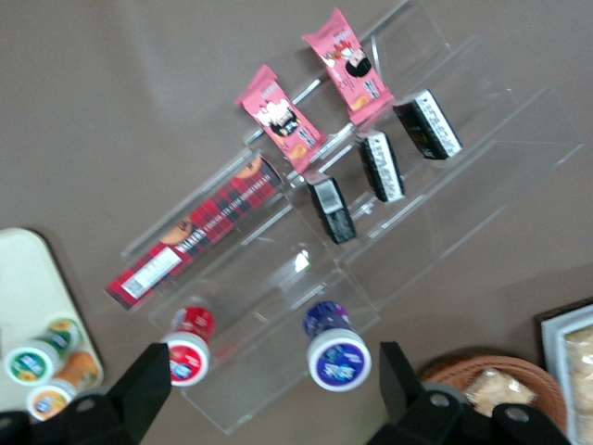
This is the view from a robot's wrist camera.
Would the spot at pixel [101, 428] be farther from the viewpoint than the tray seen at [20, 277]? no
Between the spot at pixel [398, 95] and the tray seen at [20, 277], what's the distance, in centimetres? ~59.4 centimetres
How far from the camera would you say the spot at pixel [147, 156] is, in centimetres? ~48.5 centimetres
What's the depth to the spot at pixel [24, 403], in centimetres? ~54.6 centimetres
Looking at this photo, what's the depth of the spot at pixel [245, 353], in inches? ~22.1 inches
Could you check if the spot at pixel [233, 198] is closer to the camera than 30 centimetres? no
